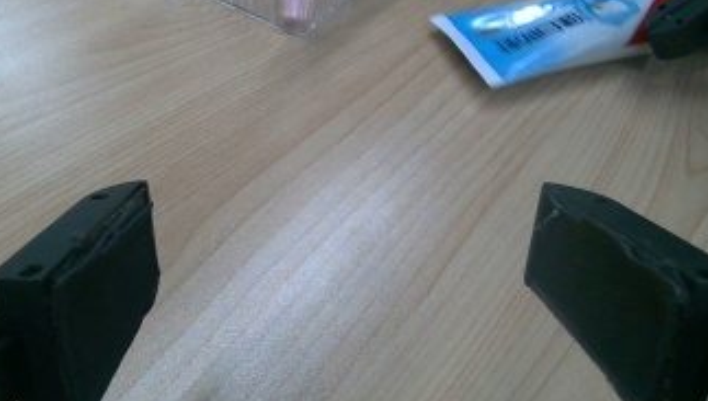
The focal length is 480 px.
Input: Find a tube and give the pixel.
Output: <555, 31>
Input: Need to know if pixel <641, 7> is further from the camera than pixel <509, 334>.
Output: yep
